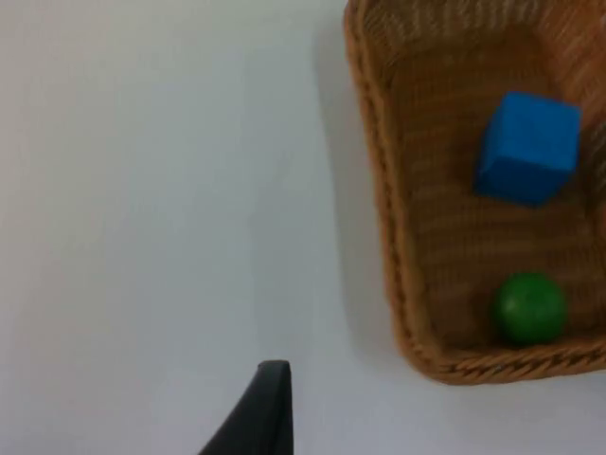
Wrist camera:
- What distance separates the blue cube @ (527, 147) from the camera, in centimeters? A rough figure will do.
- 37cm
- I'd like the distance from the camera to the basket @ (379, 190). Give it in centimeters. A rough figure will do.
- 37cm
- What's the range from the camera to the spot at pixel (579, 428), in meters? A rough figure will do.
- 0.11m
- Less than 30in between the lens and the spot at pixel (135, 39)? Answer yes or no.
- yes
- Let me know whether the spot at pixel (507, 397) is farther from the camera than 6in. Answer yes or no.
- no
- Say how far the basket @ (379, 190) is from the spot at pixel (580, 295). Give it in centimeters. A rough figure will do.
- 15cm
